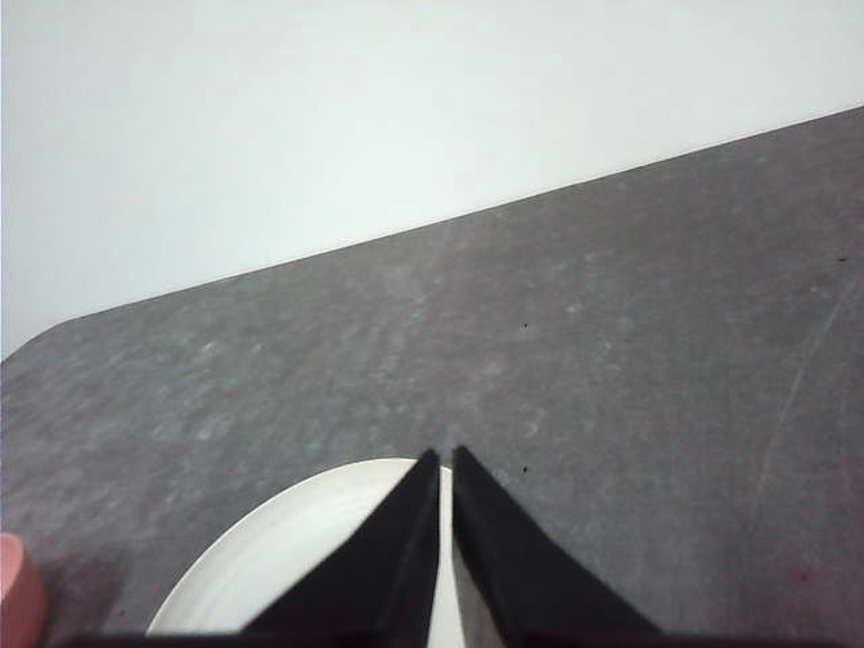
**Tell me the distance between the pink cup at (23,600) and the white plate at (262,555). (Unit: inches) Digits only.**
5.3

